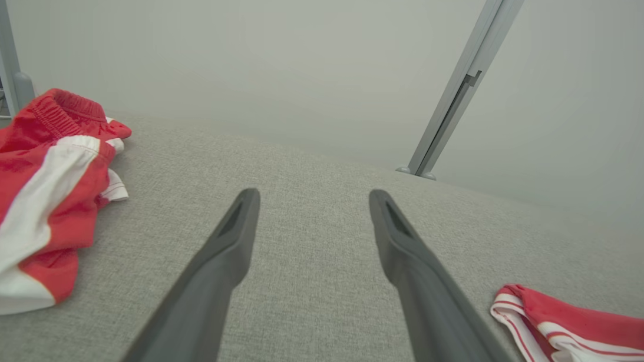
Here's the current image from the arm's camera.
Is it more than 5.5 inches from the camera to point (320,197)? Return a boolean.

true

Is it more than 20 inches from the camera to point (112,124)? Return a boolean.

false

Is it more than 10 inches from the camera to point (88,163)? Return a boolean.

false

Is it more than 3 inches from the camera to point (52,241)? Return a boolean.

true

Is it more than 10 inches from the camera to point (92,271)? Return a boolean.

false

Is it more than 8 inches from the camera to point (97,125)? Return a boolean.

true

